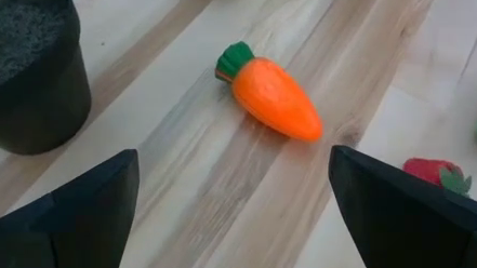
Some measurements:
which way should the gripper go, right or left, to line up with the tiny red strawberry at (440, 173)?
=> right
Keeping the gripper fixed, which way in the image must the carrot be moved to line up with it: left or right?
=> left
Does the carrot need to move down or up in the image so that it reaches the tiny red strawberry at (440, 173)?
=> down
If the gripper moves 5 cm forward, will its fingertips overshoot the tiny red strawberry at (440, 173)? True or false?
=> False
